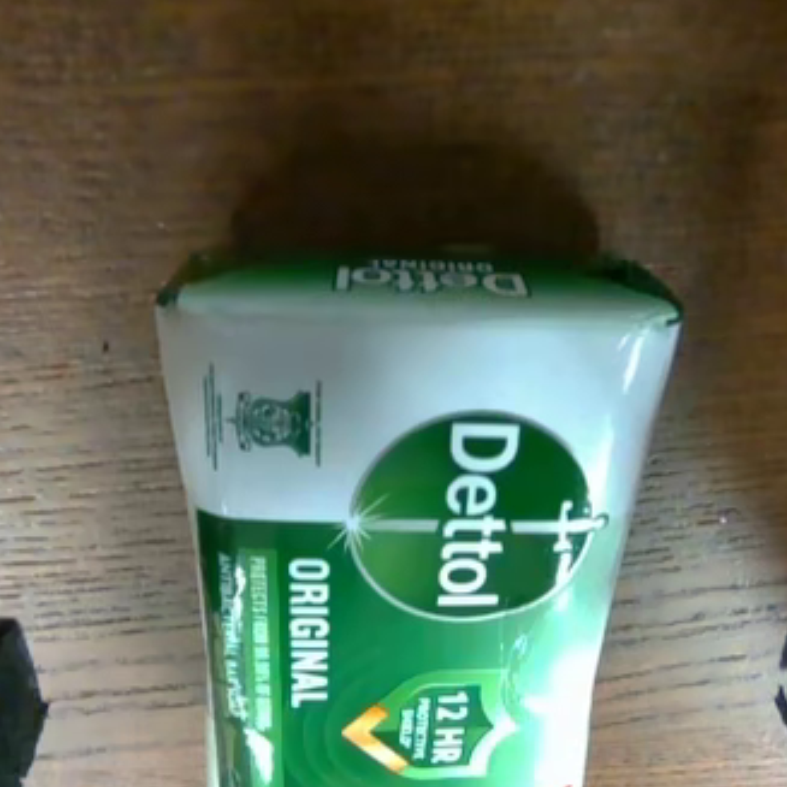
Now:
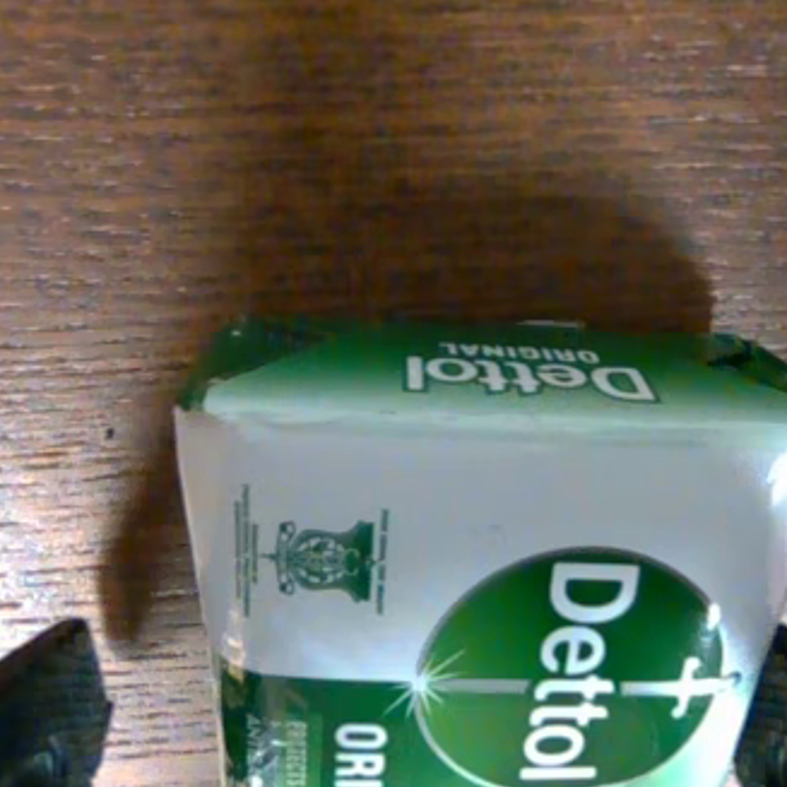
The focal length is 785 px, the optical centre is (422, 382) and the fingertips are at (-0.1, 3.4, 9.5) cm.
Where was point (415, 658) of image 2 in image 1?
[348, 502]
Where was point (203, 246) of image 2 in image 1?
[177, 189]
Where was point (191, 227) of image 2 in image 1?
[167, 173]
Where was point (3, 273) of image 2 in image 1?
[14, 213]
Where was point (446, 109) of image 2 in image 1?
[372, 72]
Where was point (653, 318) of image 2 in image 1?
[550, 242]
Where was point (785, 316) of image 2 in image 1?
[660, 240]
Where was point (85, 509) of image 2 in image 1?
[86, 413]
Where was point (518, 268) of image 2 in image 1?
[437, 203]
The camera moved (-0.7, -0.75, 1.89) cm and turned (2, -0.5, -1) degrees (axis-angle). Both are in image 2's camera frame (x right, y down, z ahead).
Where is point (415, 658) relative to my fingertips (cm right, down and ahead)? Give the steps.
Match in image 1: (348, 502)
Lens distortion: small
With the camera's turn undone = (348, 502) rotated by (-2, 0.5, 1) degrees = (352, 529)
Parallax in y = 529 - 658 = -129 px
Pixels from centre = 529 - 382 = 147 px
Depth = (focal length * move down - pixels from centre * move ahead) / parallax = (785 * (-0.75) - 147 * 1.89) / (-129) = (-588.75 - 277.83) / (-129) = -866.58 / (-129) = 6.7 cm
Right of the camera = (x - centre x) * depth / focal length = (415 - 422) * 6.7 / 785 = -0.1 cm
Down from the camera = (y - centre y) * depth / focal length = (658 - 382) * 6.7 / 785 = 2.4 cm
From the fingertips = (right, down, depth) - fingertips = (-0.1, 2.4, 6.7) - (-0.1, 3.4, 9.5) = (0.0, -1.0, -2.8) cm
Between the fingers? no
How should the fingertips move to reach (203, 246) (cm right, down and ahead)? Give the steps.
Match in image 1: (177, 189)
Lens distortion: small
With the camera's turn undone = (177, 189) rotated by (-2, 0.5, 1) degrees = (190, 214)
Parallax in y = 214 - 246 = -32 px
Pixels from centre = 214 - 382 = -168 px
Depth = (focal length * move down - pixels from centre * move ahead) / parallax = (785 * (-0.75) - (-168) * 1.89) / (-32) = (-588.75 - (-317.52)) / (-32) = -271.23 / (-32) = 8.5 cm
Right of the camera = (x - centre x) * depth / focal length = (203 - 422) * 8.5 / 785 = -2.4 cm
Down from the camera = (y - centre y) * depth / focal length = (246 - 382) * 8.5 / 785 = -1.5 cm
From the fingertips = (right, down, depth) - fingertips = (-2.4, -1.5, 8.5) - (-0.1, 3.4, 9.5) = (-2.3, -4.9, -1.0) cm
Between the fingers? no
